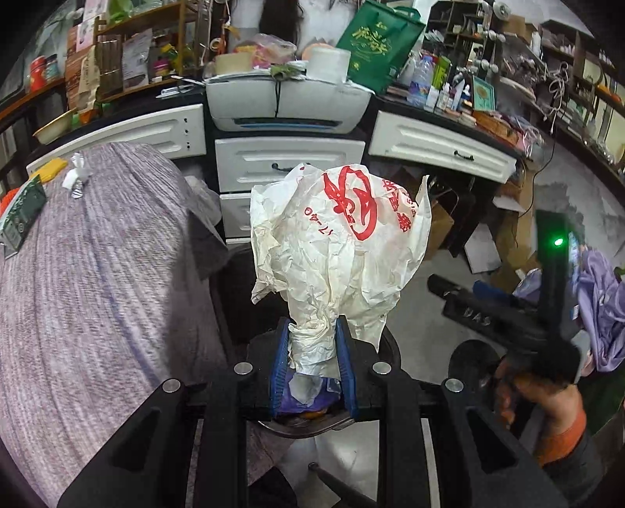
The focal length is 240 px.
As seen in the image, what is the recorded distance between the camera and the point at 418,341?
2.939 feet

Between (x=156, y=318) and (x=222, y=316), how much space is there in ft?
0.617

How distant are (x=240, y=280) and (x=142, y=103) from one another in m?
0.580

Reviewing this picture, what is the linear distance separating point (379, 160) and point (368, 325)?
71.1 cm

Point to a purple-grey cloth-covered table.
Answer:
(97, 273)

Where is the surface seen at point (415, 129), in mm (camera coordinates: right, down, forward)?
(319, -416, 617)

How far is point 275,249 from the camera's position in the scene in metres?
0.122

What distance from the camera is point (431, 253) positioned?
1.180 metres

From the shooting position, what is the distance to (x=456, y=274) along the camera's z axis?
3.894 ft

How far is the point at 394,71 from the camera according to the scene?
1.786ft

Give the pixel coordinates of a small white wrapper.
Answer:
[78, 176]

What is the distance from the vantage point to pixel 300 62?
46.5 centimetres

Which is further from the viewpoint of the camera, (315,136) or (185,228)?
(315,136)

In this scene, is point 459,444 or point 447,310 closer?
point 459,444

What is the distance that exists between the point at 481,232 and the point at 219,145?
159.4cm

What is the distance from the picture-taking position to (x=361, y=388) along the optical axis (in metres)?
0.069

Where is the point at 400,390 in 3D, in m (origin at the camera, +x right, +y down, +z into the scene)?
(0.027, 0.039, 0.063)

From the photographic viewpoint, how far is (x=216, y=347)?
21.5 centimetres

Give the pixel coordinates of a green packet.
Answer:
(21, 211)

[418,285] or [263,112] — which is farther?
[418,285]
